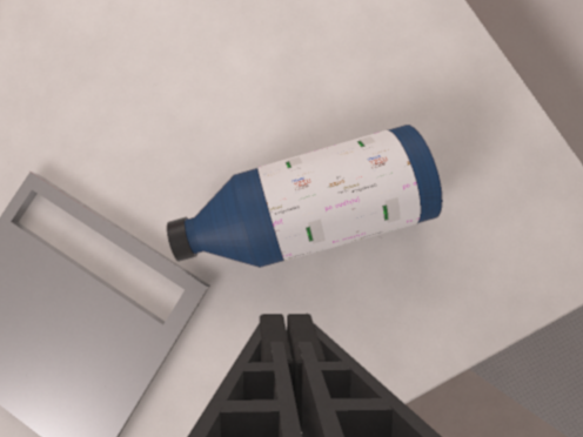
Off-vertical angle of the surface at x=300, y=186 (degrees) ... 74°
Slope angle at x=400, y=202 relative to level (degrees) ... 32°
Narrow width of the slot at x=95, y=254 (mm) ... 31 millimeters
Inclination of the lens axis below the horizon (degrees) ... 87°
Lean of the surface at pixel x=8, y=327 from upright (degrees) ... 90°
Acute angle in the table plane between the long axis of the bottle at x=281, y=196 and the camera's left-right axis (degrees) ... 16°
